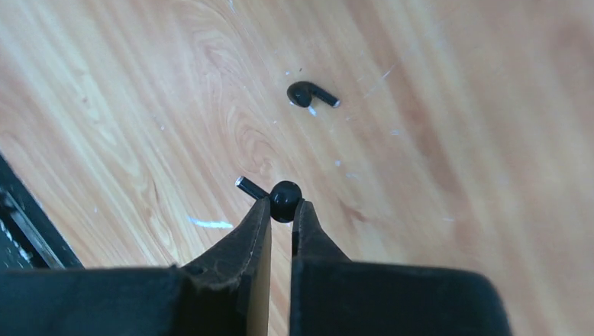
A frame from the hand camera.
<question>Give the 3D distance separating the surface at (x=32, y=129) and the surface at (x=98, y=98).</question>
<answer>Roughly 0.06 m.</answer>
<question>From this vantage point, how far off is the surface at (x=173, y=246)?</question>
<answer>Roughly 0.24 m.</answer>
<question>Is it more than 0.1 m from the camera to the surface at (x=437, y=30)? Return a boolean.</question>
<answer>True</answer>
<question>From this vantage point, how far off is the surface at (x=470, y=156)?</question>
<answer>Roughly 0.21 m.</answer>
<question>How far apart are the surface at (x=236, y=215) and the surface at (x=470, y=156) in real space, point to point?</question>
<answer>Roughly 0.16 m.</answer>
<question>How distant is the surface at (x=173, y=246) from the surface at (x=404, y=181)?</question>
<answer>Roughly 0.17 m.</answer>
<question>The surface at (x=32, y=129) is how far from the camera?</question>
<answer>Roughly 0.23 m.</answer>
